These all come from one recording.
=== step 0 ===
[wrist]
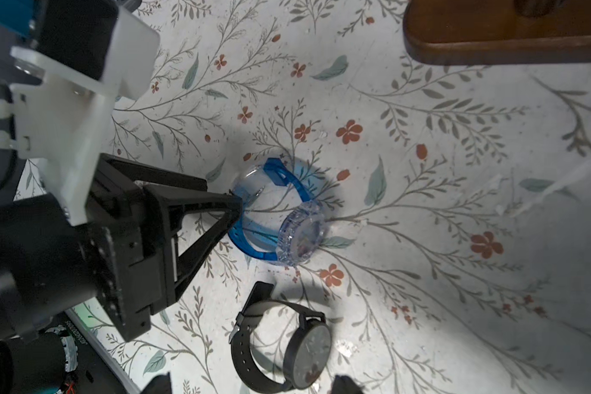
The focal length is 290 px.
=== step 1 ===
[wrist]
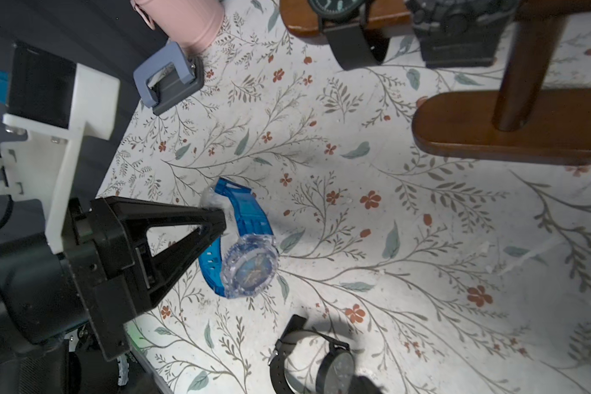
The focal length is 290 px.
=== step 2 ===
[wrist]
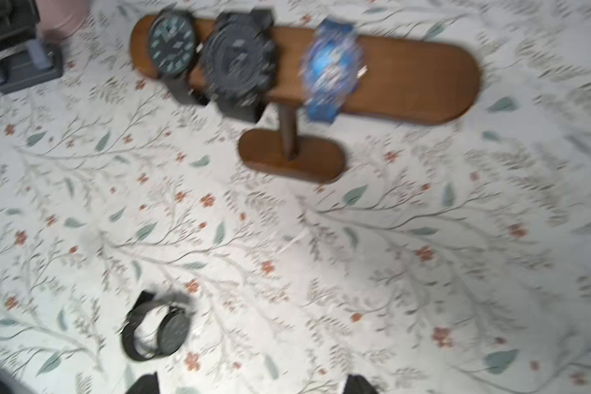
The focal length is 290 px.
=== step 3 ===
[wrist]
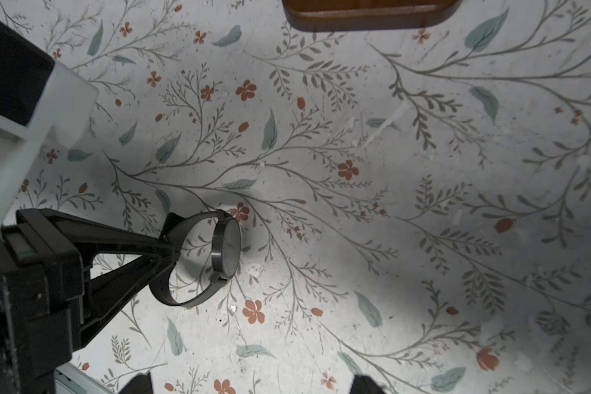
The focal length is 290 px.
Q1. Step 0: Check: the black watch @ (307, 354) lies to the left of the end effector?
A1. no

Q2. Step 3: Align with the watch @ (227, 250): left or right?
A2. left

